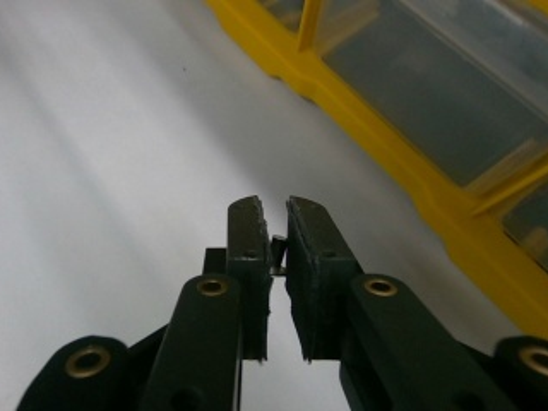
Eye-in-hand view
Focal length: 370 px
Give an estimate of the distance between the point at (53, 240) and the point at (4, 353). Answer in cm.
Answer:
About 5.5 cm.
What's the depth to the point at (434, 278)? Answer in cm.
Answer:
Its depth is about 18.8 cm.
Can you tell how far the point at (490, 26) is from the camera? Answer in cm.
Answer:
About 11.5 cm.
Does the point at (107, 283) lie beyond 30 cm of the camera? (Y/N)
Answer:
N
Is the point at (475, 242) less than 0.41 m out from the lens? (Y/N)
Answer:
Y
